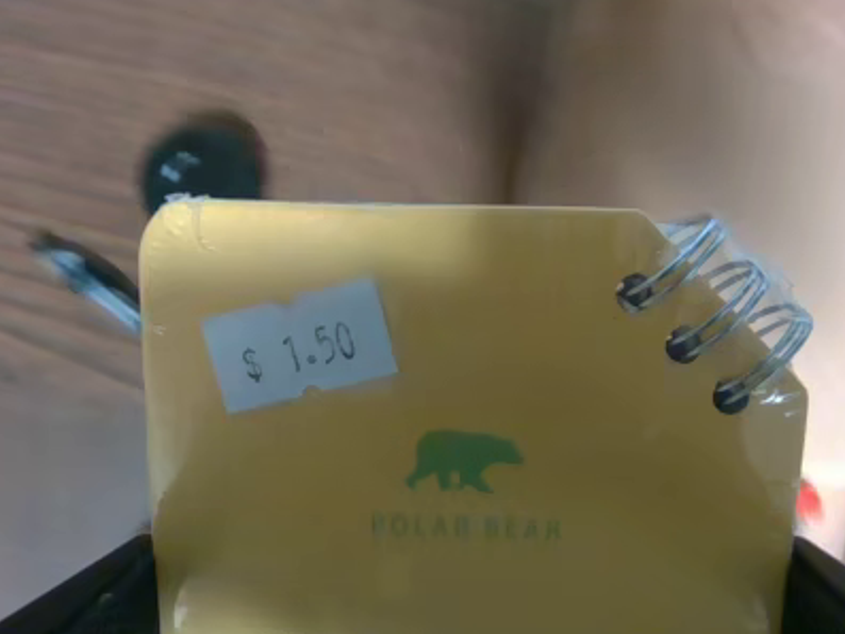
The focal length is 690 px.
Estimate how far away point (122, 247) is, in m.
0.291
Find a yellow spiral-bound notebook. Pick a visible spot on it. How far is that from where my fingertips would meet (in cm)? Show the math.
Where the fingertips would meet: at (458, 574), depth ≈ 9.5 cm
Yellow spiral-bound notebook: at (460, 437), depth ≈ 8.1 cm
Forward = object depth − fingertip depth = 8.1 − 9.5 = -1.4 cm
Right of the fingertips ≈ 0.0 cm
Down from the fingertips ≈ -2.1 cm
Distance = √(forward² + right² + down²) = √((-1.4)² + 0.0² + (-2.1)²) = 2.5 cm
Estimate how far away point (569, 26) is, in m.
0.298
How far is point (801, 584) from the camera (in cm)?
8.1
